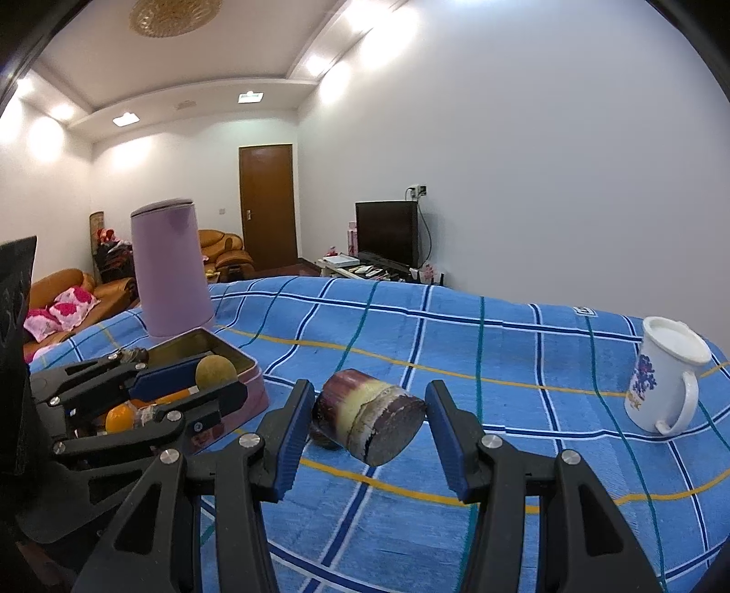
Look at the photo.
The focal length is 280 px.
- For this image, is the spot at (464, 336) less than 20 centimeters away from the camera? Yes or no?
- No.
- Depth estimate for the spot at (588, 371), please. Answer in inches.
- About 10.0 inches.
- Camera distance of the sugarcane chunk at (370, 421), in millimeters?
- The sugarcane chunk at (370, 421) sits about 100 millimeters away.
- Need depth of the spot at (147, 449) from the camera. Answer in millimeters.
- Approximately 75 millimeters.
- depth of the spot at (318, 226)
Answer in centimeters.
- Looks like 350.7 centimeters.
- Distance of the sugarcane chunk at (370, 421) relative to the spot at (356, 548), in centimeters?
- Approximately 10.3 centimeters.
